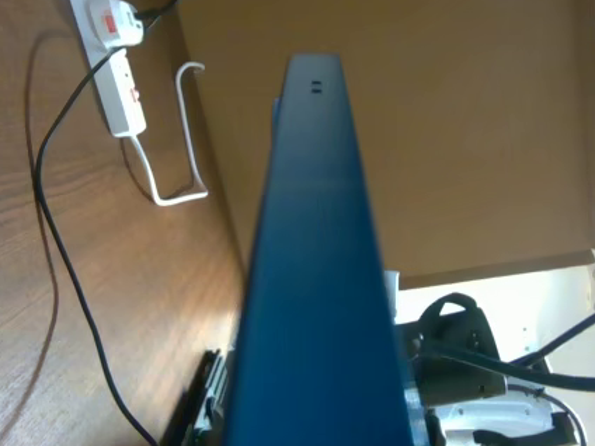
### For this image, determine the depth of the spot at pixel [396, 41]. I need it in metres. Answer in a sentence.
The spot at pixel [396, 41] lies at roughly 0.895 meters from the camera.

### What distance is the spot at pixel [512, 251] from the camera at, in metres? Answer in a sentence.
The estimated depth of the spot at pixel [512, 251] from the camera is 0.991 meters.

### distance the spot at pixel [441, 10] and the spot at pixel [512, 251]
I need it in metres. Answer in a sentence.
As the crow flies, the spot at pixel [441, 10] to the spot at pixel [512, 251] is 0.532 meters.

